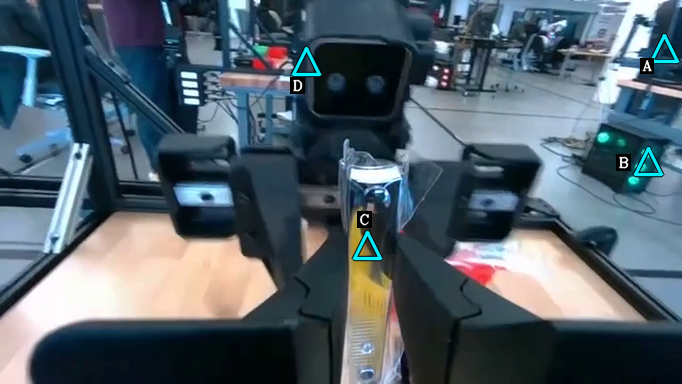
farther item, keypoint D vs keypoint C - keypoint D
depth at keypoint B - 279.8 centimeters
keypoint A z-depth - 318.4 centimeters
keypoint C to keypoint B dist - 369.9 centimeters
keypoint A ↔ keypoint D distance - 446.8 centimeters
